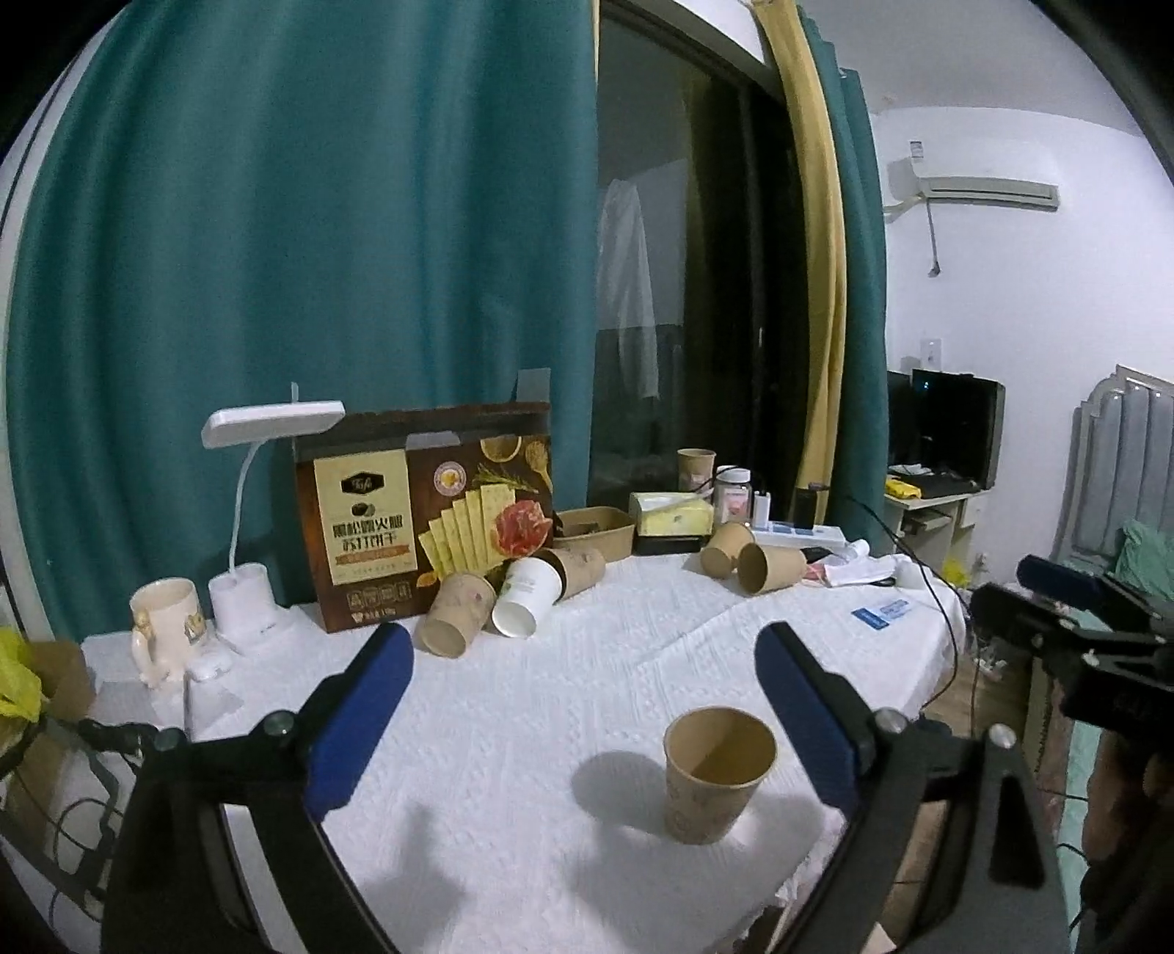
If you stood behind the lens, would the white paper cup located at 532,588 be on your right compared to the brown paper cup located at 719,753?
no
Turn the image upside down: which of the white paper cup located at 532,588 or the brown paper cup located at 719,753 would now appear higher?
the brown paper cup
If this shot were displayed mirrored, like a selfie preview, is the brown paper cup located at 719,753 on the right or left of the white paper cup located at 532,588?
left
If the image is revealed gradually from the bottom up, which of the white paper cup located at 532,588 or the brown paper cup located at 719,753 appears last?
the white paper cup
If a portrait-mode effect kept the foreground crisp and blurred the background, which of the white paper cup located at 532,588 or the brown paper cup located at 719,753 would end up sharper?
the brown paper cup
If the arm drove the camera straight at either of the white paper cup located at 532,588 or the brown paper cup located at 719,753 at the same speed, which would leave more time to stop before impact?
the white paper cup
